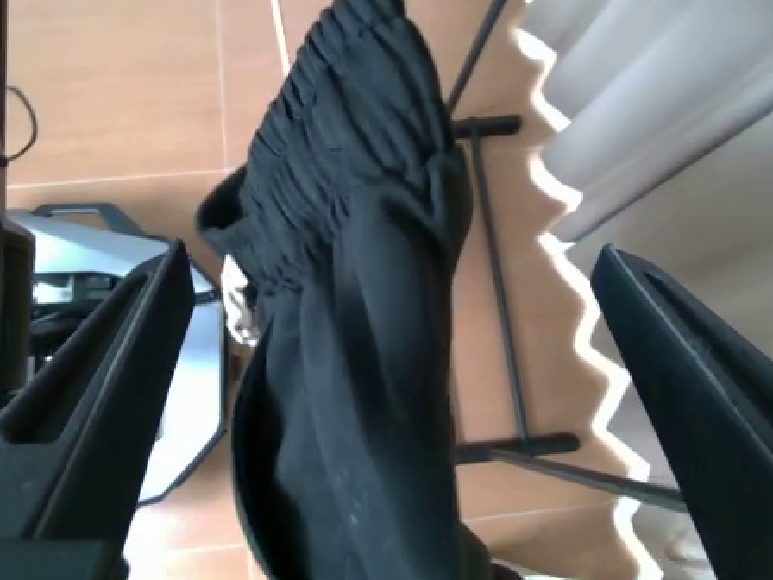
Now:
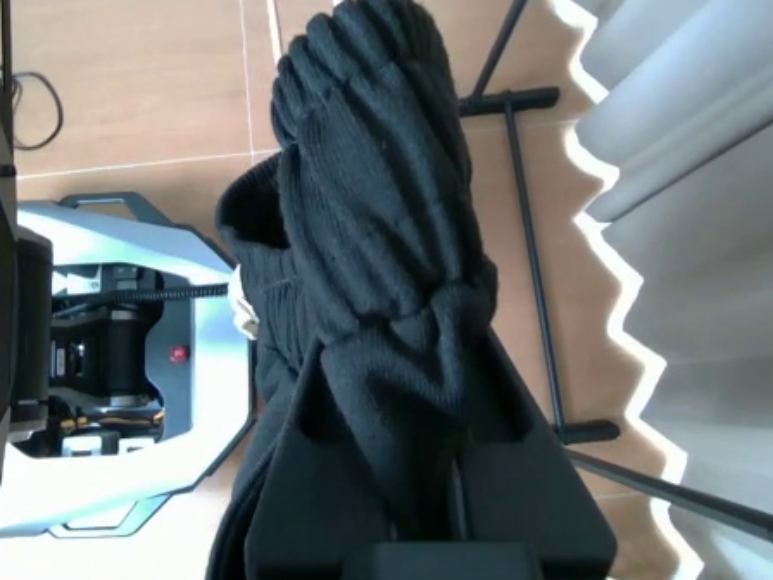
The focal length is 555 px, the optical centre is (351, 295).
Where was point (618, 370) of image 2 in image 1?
[583, 384]
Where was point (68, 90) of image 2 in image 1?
[44, 105]
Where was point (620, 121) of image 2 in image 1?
[582, 147]
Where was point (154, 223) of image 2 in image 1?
[128, 234]
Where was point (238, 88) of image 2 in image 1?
[215, 108]
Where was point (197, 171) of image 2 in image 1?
[172, 186]
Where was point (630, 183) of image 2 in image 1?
[592, 205]
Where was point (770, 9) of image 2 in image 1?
[709, 47]
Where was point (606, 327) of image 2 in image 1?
[572, 343]
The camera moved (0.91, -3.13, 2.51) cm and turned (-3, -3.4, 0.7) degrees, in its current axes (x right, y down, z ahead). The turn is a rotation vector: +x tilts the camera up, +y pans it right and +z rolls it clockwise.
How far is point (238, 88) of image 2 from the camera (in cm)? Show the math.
Match in image 1: (215, 108)
Lens distortion: small
Corrected for the turn = (215, 108) rotated by (3, 3.4, -0.7) degrees = (245, 79)
Parallax in y = 79 - 88 = -9 px, too small to triangulate
Depth ≈ 131.8 cm
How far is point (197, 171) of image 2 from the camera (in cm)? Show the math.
Match in image 1: (172, 186)
Lens distortion: small
Corrected for the turn = (172, 186) rotated by (3, 3.4, -0.7) degrees = (204, 160)
Parallax in y = 160 - 171 = -11 px
Pixels from centre = 160 - 295 = -135 px
Depth = (focal length · move down - pixels from centre · move ahead) / parallax = (555 · (-3.13) - (-135) · 2.51) / (-11) = (-1737.15 - (-338.85)) / (-11) = -1398.3 / (-11) = 127.1 cm
